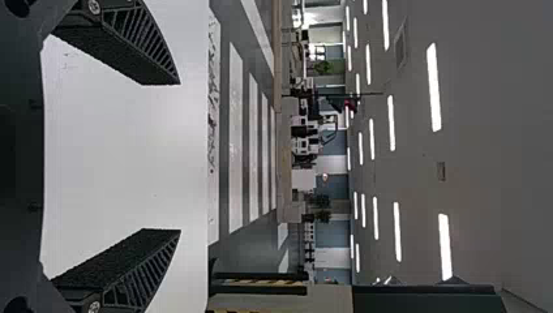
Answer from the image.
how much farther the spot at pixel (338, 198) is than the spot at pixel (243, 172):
7.69 m
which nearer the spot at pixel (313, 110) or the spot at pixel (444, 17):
the spot at pixel (444, 17)
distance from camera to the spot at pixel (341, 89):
10.96 m
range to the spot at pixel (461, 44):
3.32 m
